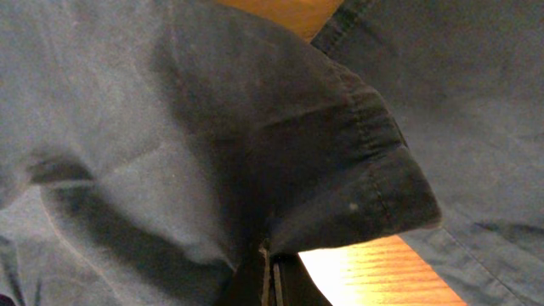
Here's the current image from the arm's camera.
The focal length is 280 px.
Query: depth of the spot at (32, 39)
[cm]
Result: 16.7cm
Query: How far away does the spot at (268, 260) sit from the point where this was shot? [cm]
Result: 7.4cm
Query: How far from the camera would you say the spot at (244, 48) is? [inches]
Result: 5.8in
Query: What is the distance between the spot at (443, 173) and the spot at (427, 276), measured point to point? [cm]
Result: 6.5cm
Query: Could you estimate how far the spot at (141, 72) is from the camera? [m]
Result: 0.159m
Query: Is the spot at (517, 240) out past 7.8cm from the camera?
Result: yes
